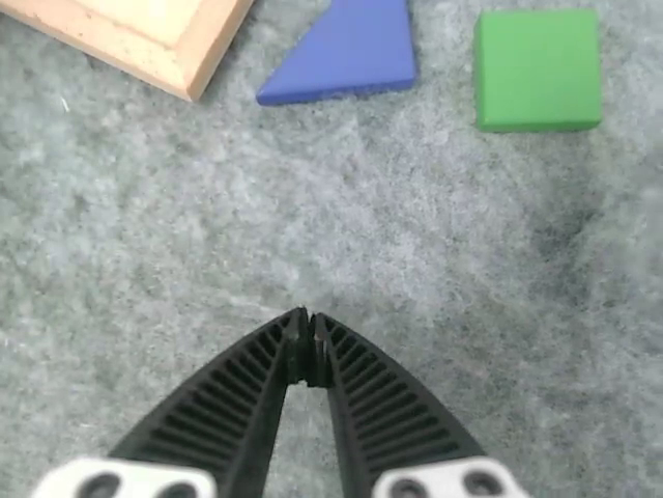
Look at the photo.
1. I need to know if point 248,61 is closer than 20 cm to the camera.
yes
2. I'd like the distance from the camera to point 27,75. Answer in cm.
14.5 cm
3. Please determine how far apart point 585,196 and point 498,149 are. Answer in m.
0.030 m
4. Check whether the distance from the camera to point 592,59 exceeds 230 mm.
no
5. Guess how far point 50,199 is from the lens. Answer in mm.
141 mm
